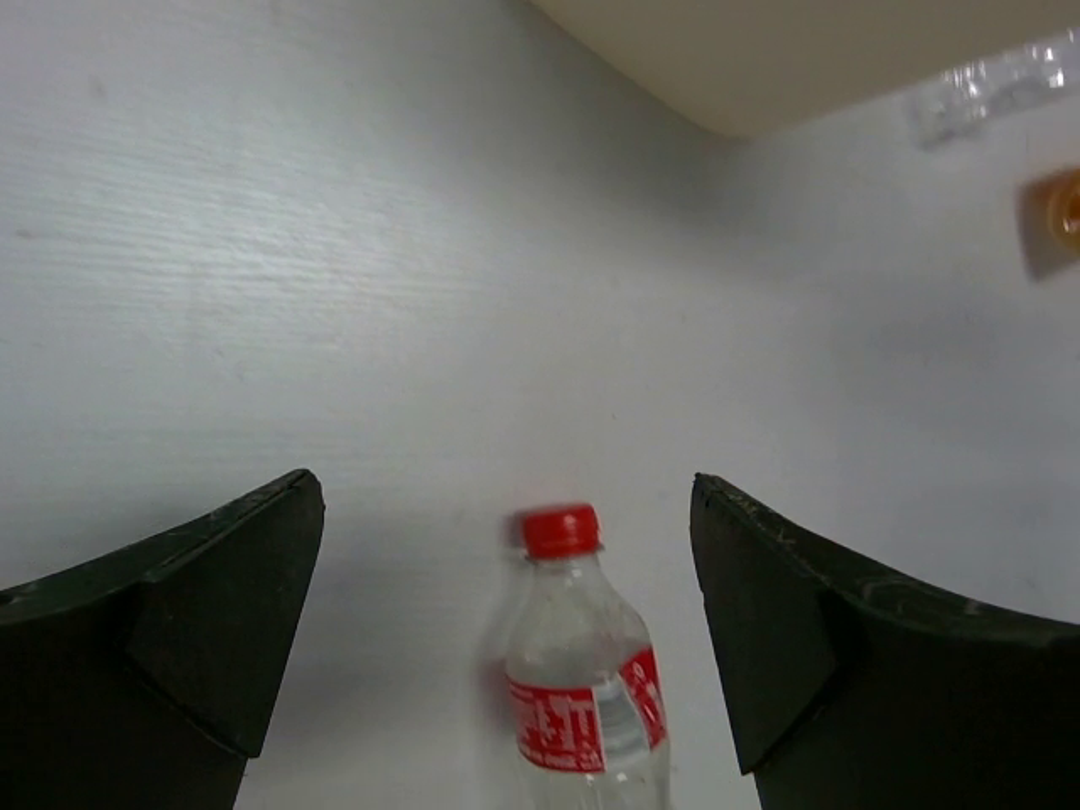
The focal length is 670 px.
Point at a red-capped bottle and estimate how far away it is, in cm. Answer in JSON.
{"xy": [583, 675], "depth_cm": 24.4}
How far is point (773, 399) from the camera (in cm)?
33.8
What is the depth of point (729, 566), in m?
0.12
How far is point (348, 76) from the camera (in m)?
0.24
